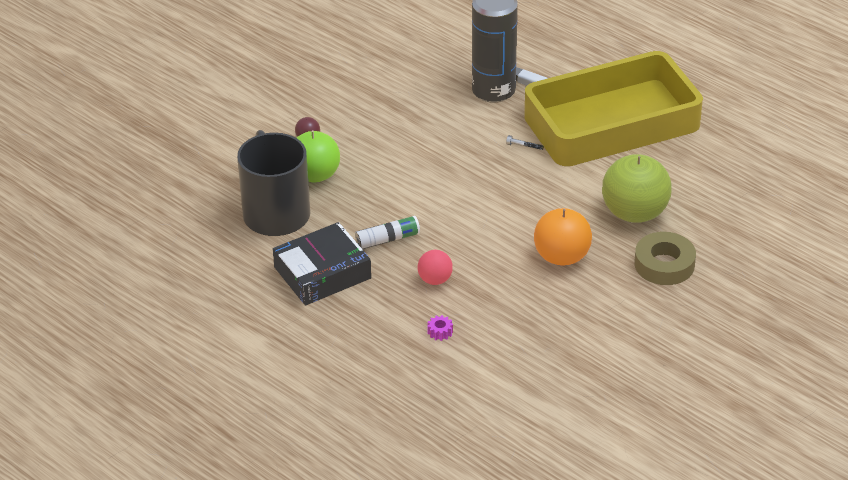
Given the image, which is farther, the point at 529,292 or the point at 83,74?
the point at 83,74

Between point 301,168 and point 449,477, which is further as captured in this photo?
point 301,168

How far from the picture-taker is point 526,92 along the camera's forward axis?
239.0 cm

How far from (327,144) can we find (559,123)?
0.289 meters

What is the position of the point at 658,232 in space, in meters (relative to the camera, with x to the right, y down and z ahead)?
(0.258, -0.008, 2.237)

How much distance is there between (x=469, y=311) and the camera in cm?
217.5

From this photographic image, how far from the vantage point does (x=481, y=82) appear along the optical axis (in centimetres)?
242.3

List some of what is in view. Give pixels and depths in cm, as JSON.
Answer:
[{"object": "ball", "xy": [435, 267], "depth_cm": 218.0}, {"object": "mug", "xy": [274, 183], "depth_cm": 221.7}]

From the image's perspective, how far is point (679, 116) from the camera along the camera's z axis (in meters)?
2.369

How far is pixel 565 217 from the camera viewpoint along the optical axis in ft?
7.210

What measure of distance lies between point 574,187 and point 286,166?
330 mm

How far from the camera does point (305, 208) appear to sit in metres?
2.270

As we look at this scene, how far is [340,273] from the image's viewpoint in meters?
2.183

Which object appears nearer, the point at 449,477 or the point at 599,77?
the point at 449,477

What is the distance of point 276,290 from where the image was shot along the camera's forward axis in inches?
86.73

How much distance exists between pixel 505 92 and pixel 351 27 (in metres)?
0.245

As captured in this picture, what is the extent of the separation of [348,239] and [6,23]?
63.4cm

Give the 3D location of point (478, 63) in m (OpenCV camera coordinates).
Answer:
(0.065, -0.209, 2.408)
